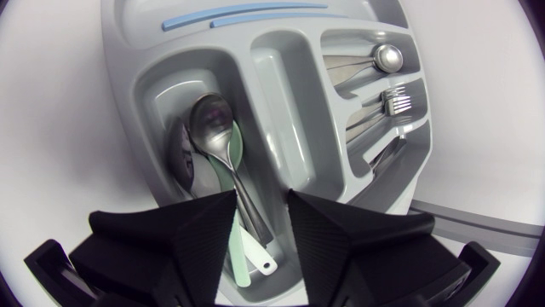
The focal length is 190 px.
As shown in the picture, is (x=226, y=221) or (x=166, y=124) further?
(x=166, y=124)

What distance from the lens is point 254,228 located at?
13.2 cm

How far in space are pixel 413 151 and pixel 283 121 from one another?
24.7 centimetres

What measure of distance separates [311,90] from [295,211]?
3.11 inches

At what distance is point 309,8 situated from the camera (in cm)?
16.4

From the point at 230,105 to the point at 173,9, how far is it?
88mm

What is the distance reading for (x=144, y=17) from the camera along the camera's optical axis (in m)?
0.097

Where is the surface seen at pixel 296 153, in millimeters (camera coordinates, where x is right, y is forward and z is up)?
(25, 151, -8)

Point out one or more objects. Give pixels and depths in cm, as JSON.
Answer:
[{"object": "metal spoon", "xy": [213, 119], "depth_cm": 10.6}, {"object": "pale green spoon", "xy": [220, 174], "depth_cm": 11.6}]

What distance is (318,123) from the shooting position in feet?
0.440

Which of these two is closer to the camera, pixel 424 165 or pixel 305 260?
pixel 305 260

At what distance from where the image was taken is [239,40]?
0.094 metres

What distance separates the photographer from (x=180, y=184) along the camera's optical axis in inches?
4.14

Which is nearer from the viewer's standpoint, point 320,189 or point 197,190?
point 197,190

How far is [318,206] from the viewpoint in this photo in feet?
0.239

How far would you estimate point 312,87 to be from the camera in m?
0.124

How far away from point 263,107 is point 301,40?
53mm

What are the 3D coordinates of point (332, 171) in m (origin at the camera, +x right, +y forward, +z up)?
(0.052, 0.140, -0.021)
